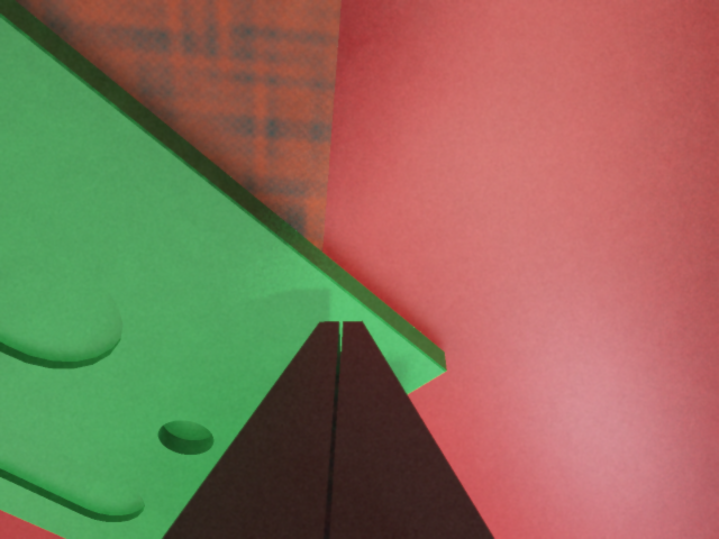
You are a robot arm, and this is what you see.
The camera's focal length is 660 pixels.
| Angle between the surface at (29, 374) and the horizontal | 0° |
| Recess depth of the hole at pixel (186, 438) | 0.6cm |
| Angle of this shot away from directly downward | 38° |
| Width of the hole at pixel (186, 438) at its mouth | 1.9cm |
